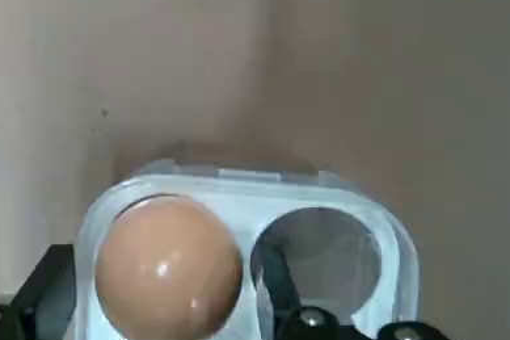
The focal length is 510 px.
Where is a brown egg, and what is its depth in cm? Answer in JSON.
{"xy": [168, 261], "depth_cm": 13.9}
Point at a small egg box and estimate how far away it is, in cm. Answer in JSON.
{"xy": [352, 255], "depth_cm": 16.7}
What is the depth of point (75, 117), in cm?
18.7
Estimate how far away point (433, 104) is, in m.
0.18
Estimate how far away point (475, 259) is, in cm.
18.3
